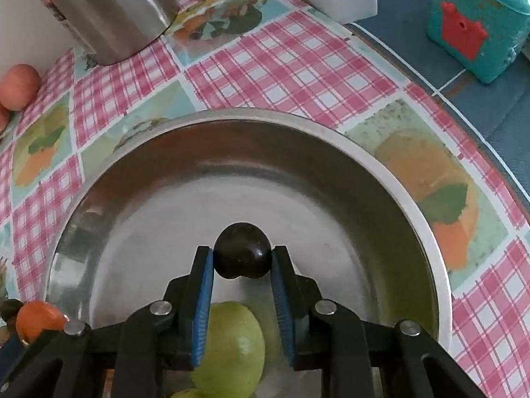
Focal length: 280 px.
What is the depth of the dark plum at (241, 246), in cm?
12.4
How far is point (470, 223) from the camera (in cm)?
11.6
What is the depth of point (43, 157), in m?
0.25
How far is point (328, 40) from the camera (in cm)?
19.5
